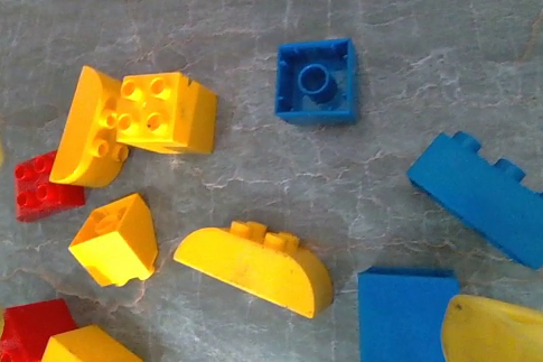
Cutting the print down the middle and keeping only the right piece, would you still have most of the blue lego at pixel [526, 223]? yes
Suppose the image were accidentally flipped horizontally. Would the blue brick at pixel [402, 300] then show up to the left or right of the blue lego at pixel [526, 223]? right
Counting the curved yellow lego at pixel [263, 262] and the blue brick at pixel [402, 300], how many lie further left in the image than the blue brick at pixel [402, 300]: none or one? one
